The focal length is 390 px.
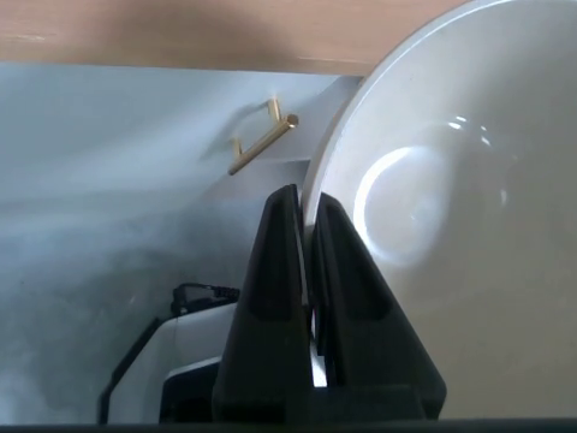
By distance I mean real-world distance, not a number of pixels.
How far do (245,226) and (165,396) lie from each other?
1.391 ft

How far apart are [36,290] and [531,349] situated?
0.822 metres

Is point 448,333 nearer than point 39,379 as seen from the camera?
Yes

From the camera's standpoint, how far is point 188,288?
2.340 feet

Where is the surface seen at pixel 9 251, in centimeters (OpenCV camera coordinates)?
(-52.8, 6.7, 71.2)

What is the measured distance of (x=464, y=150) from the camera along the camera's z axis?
0.588 feet

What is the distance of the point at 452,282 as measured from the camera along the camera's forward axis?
186mm

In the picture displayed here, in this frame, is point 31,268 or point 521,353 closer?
point 521,353

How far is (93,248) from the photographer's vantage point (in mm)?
784

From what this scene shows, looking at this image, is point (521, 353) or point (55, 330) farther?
point (55, 330)

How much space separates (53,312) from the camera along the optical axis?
2.443ft

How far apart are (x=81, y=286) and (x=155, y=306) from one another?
155mm

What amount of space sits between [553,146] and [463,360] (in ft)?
0.330

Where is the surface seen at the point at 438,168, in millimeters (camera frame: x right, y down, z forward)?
(68, -22, 180)

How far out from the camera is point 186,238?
0.872 meters

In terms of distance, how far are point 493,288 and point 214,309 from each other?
58.3 centimetres

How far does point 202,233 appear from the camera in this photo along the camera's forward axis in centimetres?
88.9

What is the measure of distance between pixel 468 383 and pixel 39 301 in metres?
0.803

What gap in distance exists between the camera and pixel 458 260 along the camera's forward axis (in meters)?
0.187

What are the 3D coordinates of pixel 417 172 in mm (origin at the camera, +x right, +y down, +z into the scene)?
(58, -20, 179)

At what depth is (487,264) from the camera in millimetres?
186
